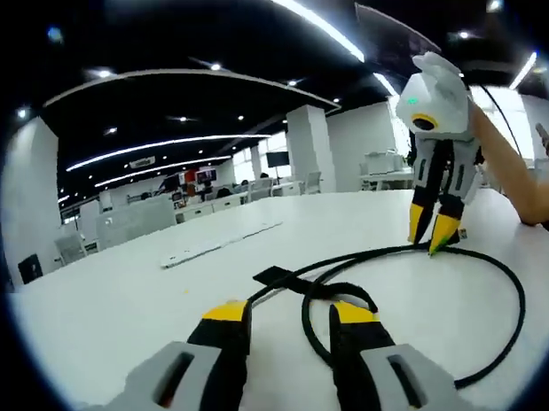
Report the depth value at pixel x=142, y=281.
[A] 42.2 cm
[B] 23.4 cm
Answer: B
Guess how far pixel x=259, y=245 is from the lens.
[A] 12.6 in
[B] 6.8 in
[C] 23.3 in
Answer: A
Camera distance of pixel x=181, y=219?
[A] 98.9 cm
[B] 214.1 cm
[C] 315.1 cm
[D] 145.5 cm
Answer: B
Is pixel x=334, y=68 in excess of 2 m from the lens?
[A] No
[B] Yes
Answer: B
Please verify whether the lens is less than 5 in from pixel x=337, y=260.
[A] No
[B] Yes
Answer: A
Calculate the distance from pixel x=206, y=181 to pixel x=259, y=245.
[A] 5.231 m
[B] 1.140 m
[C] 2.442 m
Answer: A
